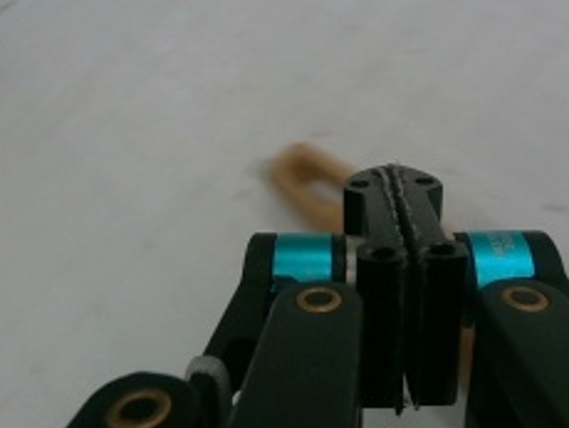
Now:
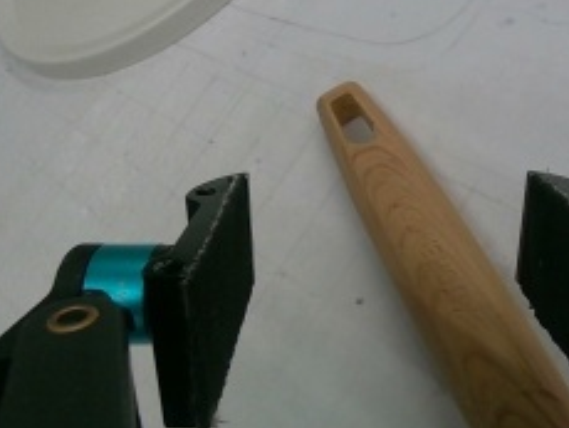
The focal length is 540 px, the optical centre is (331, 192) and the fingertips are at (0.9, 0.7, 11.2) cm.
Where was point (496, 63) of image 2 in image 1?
out of view
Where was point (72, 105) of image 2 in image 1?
out of view
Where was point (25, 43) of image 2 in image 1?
out of view
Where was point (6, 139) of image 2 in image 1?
[89, 11]
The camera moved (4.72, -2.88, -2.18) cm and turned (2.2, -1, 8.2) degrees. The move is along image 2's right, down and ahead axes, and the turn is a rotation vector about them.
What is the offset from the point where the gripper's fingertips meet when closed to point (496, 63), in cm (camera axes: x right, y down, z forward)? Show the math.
In image 1: out of view, so can't triangulate
Depth ≈ 16.3 cm
Right of the camera = (x − centre x) × depth / focal length = (496 − 331) × 16.3 / 540 = 5.0 cm
Down from the camera = (y − centre y) × depth / focal length = (63 − 192) × 16.3 / 540 = -3.9 cm
Offset = (right, down, depth) − fingertips = (5.0, -3.9, 16.3) − (0.9, 0.7, 11.2) = (4.1, -4.6, 5.1) cm
Is that point where the fingertips would close? no
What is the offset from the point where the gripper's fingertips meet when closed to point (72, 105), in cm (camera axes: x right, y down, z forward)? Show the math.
In image 1: out of view, so can't triangulate
Depth ≈ 24.8 cm
Right of the camera = (x − centre x) × depth / focal length = (72 − 331) × 24.8 / 540 = -11.9 cm
Down from the camera = (y − centre y) × depth / focal length = (105 − 192) × 24.8 / 540 = -4.0 cm
Offset = (right, down, depth) − fingertips = (-11.9, -4.0, 24.8) − (0.9, 0.7, 11.2) = (-12.8, -4.7, 13.6) cm
Is that point where the fingertips would close? no
